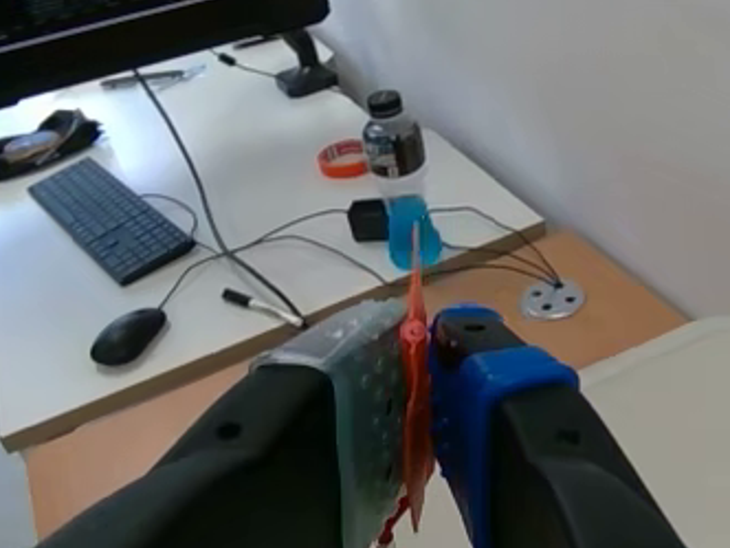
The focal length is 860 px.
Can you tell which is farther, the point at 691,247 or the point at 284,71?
the point at 284,71

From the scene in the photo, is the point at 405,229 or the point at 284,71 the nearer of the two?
the point at 405,229

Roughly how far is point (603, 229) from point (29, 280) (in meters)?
0.79

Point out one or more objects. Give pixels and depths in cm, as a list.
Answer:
- orange handle (416, 322): 12.4 cm
- white desk (231, 212): 131.8 cm

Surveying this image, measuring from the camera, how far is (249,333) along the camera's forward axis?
1.06m

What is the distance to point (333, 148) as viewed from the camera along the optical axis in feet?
4.62

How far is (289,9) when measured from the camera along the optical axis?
1.41 metres

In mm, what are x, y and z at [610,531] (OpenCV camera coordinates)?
(21, 22, 71)

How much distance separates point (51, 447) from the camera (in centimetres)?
98.0

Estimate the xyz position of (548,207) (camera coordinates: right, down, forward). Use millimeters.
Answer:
(252, -91, 1169)

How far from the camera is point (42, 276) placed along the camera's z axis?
1.27 m

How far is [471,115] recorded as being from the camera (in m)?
1.30

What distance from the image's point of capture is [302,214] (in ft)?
4.17

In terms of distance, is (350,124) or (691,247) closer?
(691,247)

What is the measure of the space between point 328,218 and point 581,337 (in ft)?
1.46

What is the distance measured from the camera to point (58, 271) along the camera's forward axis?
50.22 inches

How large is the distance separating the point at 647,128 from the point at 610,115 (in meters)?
0.07

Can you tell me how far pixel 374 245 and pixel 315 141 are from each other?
361mm
